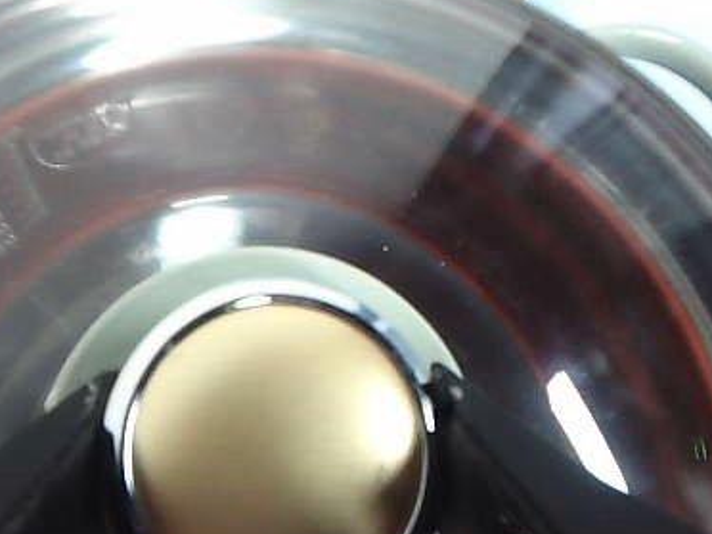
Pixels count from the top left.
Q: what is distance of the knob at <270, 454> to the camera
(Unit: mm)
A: 105
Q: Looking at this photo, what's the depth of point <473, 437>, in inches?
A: 4.2
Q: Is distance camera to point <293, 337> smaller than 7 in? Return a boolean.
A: true
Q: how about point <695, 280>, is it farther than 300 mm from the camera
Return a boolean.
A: false
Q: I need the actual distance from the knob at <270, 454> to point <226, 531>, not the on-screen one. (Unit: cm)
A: 1.0
